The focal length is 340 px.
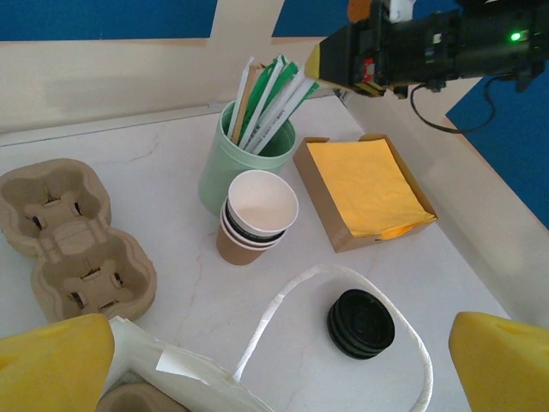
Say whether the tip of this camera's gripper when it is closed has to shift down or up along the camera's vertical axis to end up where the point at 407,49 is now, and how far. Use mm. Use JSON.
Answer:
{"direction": "up", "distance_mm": 171}

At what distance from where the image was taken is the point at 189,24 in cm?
51.2

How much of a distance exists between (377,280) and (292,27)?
1.575 ft

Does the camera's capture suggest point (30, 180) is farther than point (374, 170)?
No

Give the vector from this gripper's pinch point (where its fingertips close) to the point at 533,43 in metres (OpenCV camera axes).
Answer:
(0.188, -0.154, 0.153)

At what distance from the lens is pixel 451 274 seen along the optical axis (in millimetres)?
635

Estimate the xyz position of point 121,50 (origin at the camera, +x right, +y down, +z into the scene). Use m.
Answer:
(-0.225, -0.227, 0.489)

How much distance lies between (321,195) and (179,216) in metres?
0.237

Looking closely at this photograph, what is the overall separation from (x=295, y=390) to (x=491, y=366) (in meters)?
0.405

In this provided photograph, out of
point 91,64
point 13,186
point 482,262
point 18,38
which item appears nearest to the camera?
point 13,186

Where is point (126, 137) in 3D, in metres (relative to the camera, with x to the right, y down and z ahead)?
(-0.241, -0.110, 0.545)

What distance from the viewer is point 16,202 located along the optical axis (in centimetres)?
37.5

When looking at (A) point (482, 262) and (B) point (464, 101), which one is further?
(A) point (482, 262)

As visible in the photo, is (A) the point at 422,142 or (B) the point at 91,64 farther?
(A) the point at 422,142

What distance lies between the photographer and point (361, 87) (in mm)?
323

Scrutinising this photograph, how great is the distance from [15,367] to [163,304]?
0.388 m

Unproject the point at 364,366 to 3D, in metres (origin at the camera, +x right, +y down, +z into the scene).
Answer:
(0.128, 0.229, 0.478)

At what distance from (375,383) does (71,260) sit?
420 millimetres

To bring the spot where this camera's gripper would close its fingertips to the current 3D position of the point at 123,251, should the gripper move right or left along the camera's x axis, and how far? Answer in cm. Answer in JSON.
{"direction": "left", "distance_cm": 17.3}

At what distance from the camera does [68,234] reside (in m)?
0.358

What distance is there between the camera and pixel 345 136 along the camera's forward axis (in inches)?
29.42

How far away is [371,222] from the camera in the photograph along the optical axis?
578 mm

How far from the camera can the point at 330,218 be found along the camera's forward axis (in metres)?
0.567

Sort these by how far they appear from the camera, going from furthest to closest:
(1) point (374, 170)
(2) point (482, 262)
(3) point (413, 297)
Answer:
(2) point (482, 262) → (1) point (374, 170) → (3) point (413, 297)

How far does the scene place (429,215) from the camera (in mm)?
618

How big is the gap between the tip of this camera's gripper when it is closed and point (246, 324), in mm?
382

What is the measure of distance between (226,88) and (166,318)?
449mm
